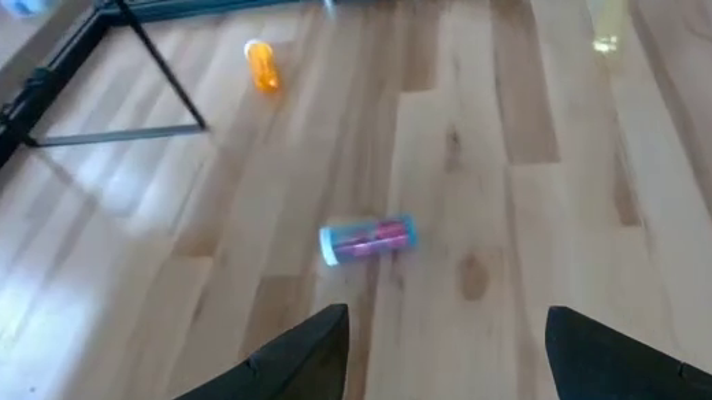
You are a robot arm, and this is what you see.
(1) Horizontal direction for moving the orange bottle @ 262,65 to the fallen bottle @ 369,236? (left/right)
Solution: right
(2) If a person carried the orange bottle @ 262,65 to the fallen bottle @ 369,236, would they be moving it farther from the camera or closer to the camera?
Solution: closer
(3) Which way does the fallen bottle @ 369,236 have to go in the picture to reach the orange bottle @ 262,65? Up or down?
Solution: up
